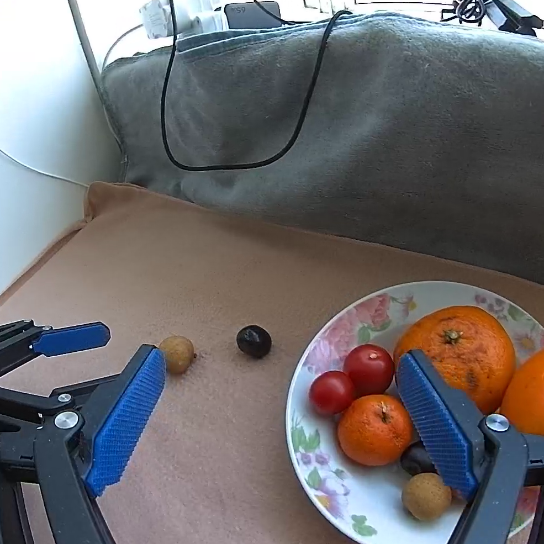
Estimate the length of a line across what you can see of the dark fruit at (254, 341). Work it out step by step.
Physical size ≈ 2.6 cm
Edge pixels: (241, 328), (267, 354)
Size in pixels = √((267 − 241)² + (354 − 328)²) = 37 px
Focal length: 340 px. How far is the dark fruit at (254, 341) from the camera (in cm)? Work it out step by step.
Depth = focal length × physical size ÷ size in pixels = 340 × 2.6 ÷ 37 = 23.9 cm
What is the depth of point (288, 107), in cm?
24.6
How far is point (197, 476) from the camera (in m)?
0.18
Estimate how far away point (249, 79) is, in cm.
24.2
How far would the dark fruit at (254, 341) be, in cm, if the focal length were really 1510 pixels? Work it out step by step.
Depth = focal length × physical size ÷ size in pixels = 1510 × 2.6 ÷ 37 = 106.1 cm
